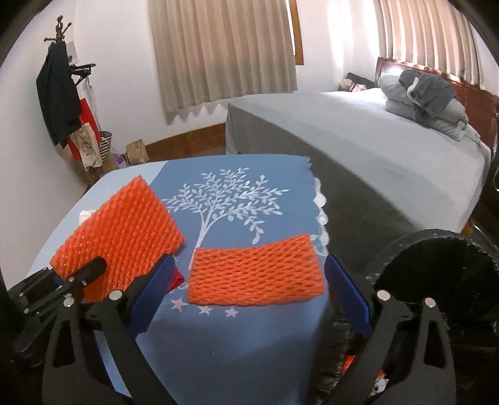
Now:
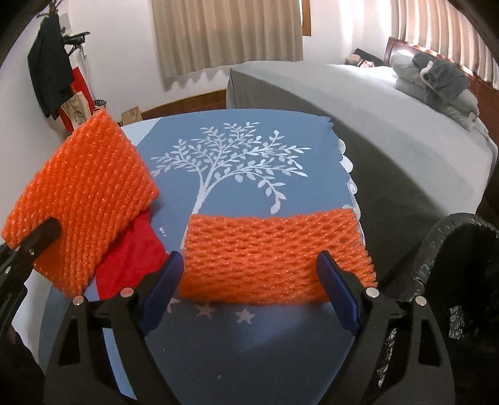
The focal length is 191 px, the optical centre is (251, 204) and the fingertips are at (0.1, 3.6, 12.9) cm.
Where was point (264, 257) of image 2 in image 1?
[243, 273]
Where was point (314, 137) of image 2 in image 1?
[292, 179]
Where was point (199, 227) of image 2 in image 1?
[200, 255]
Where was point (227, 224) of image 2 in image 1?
[220, 253]
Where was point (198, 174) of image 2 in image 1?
[200, 215]
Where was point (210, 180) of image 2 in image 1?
[209, 219]
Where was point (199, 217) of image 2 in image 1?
[200, 250]
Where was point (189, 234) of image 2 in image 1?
[194, 260]
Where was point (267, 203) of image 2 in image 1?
[250, 237]
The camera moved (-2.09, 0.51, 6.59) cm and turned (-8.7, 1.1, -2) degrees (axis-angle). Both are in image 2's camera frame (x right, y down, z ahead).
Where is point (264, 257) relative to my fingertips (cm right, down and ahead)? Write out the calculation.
In image 1: (243, 273)
Lens distortion: small
With the camera's turn undone = (243, 273) rotated by (8.7, -1.1, 2) degrees = (238, 241)
Parallax in x = 238 − 264 = -26 px
Pixels from centre = 238 − 251 = -13 px
Depth = (focal length × move right − pixels from centre × move ahead) ÷ parallax = (191 × (-2.09) − (-13) × 6.59) ÷ (-26) = (-399.19 − (-85.67)) ÷ (-26) = -313.52 ÷ (-26) = 12.1 cm
Right of the camera = (x − centre x) × depth ÷ focal length = (264 − 251) × 12.1 ÷ 191 = 0.8 cm
Down from the camera = (y − centre y) × depth ÷ focal length = (257 − 204) × 12.1 ÷ 191 = 3.4 cm
Offset = (right, down, depth) − fingertips = (0.8, 3.4, 12.1) − (0.1, 3.6, 12.9) = (0.7, -0.2, -0.8) cm
Between the fingers? yes
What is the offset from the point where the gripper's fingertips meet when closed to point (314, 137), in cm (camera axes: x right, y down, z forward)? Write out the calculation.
In image 1: (292, 179)
Lens distortion: too large to triangulate
Depth ≈ 24.8 cm
Right of the camera ≈ 8.9 cm
Down from the camera ≈ -9.5 cm
Offset = (right, down, depth) − fingertips = (8.9, -9.5, 24.8) − (0.1, 3.6, 12.9) = (8.8, -13.1, 11.9) cm
Between the fingers? no
